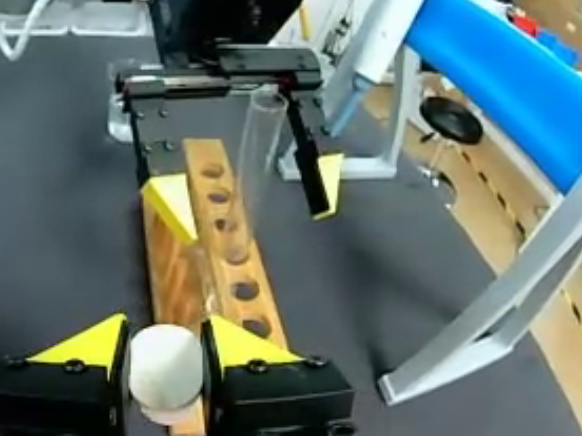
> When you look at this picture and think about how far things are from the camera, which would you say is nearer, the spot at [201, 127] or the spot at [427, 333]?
The spot at [427, 333]
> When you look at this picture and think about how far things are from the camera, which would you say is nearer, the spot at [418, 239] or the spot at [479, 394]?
The spot at [479, 394]
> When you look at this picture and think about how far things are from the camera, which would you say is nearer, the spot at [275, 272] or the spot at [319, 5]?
The spot at [275, 272]
